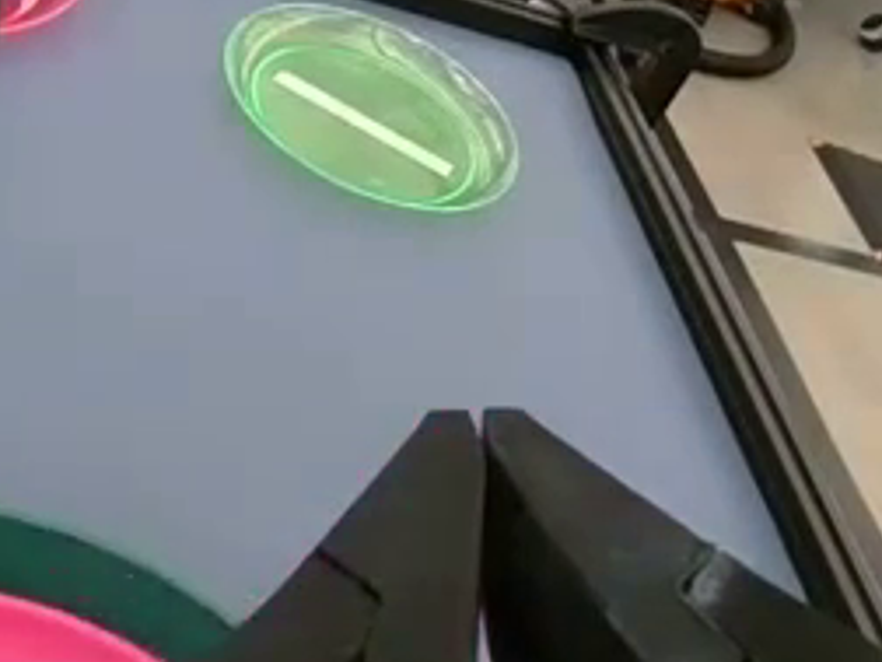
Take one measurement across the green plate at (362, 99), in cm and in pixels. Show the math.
True span ~ 15.3 cm
Edges: (233, 39), (512, 179)
Span in pixels = sqrt((512 - 233)**2 + (179 - 39)**2) = 312 px
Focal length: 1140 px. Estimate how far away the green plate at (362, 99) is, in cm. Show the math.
Depth = focal length * true span / span in pixels = 1140 * 15.3 / 312 = 55.9 cm
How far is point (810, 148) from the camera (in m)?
2.666
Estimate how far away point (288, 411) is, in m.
0.410
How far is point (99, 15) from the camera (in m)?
0.541
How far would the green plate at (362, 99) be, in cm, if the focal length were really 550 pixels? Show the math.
Depth = focal length * true span / span in pixels = 550 * 15.3 / 312 = 27.0 cm
